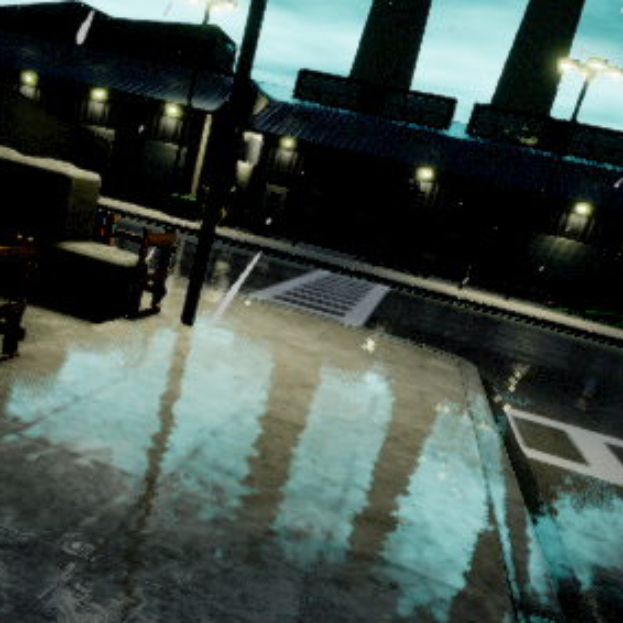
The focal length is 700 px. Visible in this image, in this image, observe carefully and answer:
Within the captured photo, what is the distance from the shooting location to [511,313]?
2956 cm

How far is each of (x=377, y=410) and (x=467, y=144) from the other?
41409 millimetres

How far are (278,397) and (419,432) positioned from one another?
1.66 m

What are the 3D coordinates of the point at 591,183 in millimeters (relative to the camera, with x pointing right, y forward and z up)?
(15421, 44737, 6809)

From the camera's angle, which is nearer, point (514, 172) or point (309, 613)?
point (309, 613)

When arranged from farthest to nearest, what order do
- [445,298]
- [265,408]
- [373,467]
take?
[445,298], [265,408], [373,467]

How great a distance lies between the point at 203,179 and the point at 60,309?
36.1m

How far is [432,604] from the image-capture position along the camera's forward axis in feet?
14.3

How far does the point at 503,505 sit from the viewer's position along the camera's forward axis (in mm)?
6488

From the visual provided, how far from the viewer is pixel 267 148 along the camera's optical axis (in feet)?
165

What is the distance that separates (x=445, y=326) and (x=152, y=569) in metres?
18.1

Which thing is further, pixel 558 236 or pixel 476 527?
pixel 558 236

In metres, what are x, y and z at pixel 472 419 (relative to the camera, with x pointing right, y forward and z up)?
(2.04, 9.53, -1.45)

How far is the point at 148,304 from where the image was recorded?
11.5 metres

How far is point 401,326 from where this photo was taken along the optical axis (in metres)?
18.9

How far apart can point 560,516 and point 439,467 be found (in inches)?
57.7

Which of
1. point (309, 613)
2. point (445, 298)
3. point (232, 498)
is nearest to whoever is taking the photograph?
point (309, 613)

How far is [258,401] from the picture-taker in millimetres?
7697

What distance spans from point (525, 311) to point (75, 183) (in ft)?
80.2

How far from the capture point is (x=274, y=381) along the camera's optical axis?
28.6 feet

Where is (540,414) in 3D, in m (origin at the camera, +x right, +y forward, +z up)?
(3.75, 12.41, -1.80)

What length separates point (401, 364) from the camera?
12.2 m
